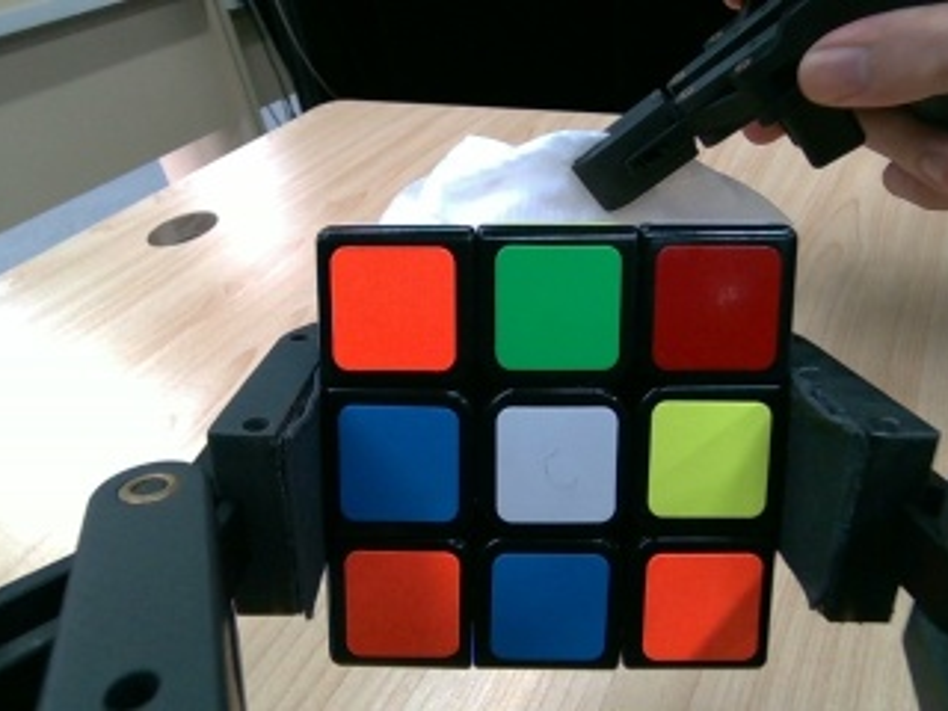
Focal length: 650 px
> Could you tell me whether the scrambled puzzle cube seen at (555, 368) would fit into a gap 10 cm wide? (Y/N)
Y
> Tell me the distance from the viewpoint to the scrambled puzzle cube seen at (555, 368). (in cm) No need to be exact. Digits only.
8
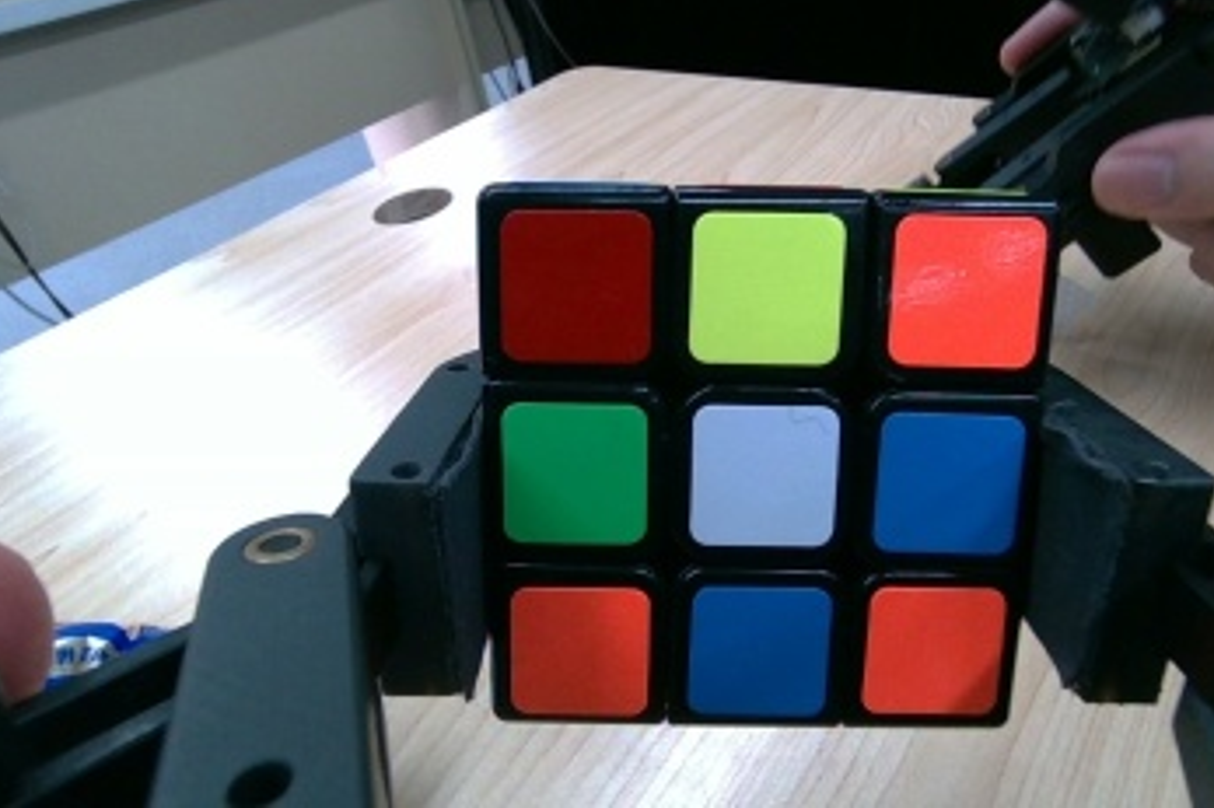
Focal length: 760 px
> Tell me the distance from the viewpoint to the scrambled puzzle cube seen at (767, 344). (in cm) No need to be exact. Digits only.
8
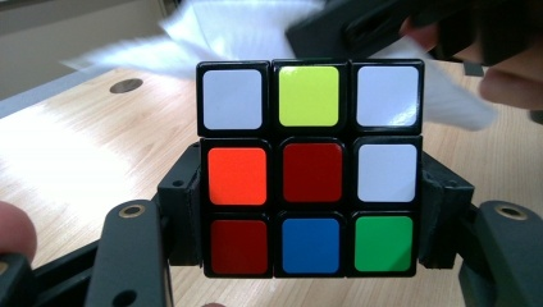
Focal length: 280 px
> Tell me the distance from the viewpoint to the scrambled puzzle cube seen at (310, 124). (in cm) No need to be exact. Digits only.
7
